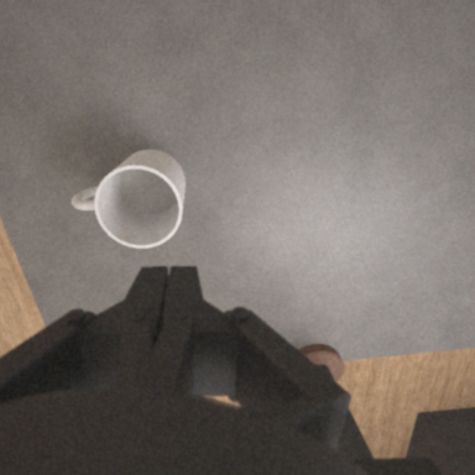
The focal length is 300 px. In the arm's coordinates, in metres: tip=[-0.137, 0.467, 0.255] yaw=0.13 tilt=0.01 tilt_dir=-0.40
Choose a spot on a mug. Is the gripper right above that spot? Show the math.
Mug: pixel (139, 199)
Going straight down, the gripper lands at: (188, 156)
Offset right in the image ≈ -0.064 m
Offset up in the image ≈ -0.053 m
Image right, in the arm's axes = (cos(yaw), sin(yaw)) = (cos(0.13), sin(0.13)) = (0.992, 0.130)
Image up, in the arm's axes = (-sin(yaw), cos(yaw)) = (-0.130, 0.992)
Move = offset right × image right + offset up × image up = -0.064 × (0.992, 0.130) + (-0.053) × (-0.130, 0.992) = (-0.057, -0.061) m
Goal = tip + move = (-0.137, 0.467) + (-0.057, -0.061) = (-0.194, 0.406) m
Length of the move = √((-0.057)² + (-0.061)²) = 0.083 m
Lined up (within 0.02 m)? 0.083 ≥ 0.02, so no
